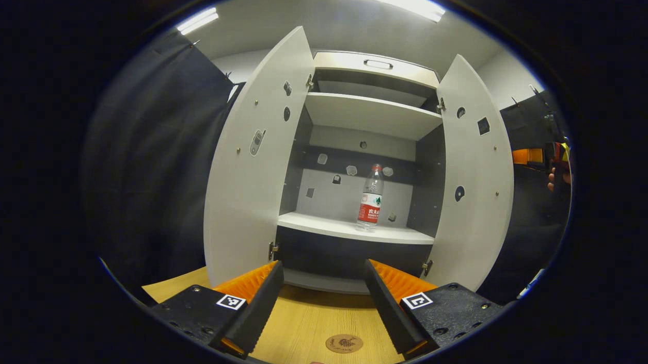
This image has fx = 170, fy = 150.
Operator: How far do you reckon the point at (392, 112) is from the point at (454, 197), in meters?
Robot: Around 0.363 meters, point to point.
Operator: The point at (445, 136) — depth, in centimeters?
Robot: About 39.7 centimeters from the camera.
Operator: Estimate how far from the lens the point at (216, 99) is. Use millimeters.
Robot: Its depth is about 836 millimeters.
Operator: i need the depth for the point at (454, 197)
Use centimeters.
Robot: Roughly 33.1 centimeters from the viewpoint.
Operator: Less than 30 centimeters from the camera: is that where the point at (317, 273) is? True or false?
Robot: false
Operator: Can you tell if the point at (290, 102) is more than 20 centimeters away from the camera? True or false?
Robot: true
